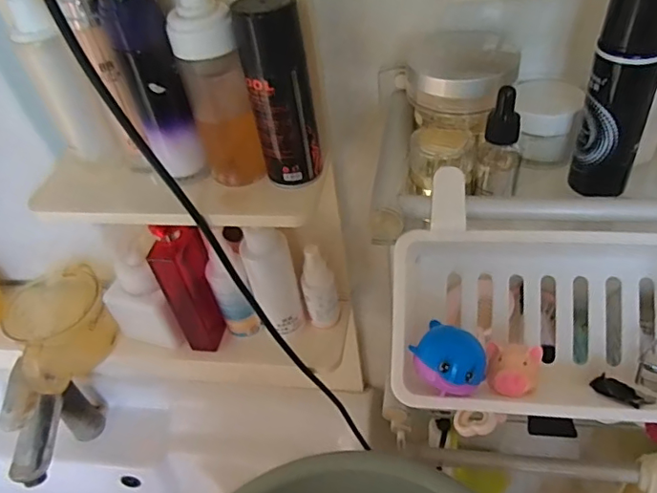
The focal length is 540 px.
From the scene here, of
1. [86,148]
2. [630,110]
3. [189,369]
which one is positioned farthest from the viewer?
[189,369]

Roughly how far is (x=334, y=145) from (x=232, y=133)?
93 mm

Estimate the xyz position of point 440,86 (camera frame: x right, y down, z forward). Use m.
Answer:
(0.075, -0.107, 0.361)

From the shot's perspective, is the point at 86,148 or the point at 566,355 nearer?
the point at 566,355

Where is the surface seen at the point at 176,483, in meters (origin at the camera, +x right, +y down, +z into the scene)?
(-0.231, 0.362, 0.835)

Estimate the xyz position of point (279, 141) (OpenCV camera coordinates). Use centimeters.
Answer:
(-3.6, -7.8, 41.0)

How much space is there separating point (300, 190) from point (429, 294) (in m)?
0.133

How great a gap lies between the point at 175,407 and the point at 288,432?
17.3 centimetres

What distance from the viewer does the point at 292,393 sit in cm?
81.5

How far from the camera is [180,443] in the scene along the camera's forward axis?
82.2 cm

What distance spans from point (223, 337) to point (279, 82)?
30.5 centimetres

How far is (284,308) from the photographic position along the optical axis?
54.2cm

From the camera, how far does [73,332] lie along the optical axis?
21.11 inches

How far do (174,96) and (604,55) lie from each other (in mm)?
292

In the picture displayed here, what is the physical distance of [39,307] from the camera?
59.7 centimetres

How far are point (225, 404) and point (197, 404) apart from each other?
0.042 meters

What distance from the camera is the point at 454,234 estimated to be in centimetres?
32.1

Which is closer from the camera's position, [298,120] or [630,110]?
[630,110]

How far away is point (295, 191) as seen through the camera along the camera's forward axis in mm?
435

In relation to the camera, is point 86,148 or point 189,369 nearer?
point 86,148

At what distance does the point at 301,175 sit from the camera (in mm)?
427

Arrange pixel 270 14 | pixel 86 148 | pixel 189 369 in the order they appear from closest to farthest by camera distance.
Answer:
pixel 270 14 → pixel 86 148 → pixel 189 369

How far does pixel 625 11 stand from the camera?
0.955 feet
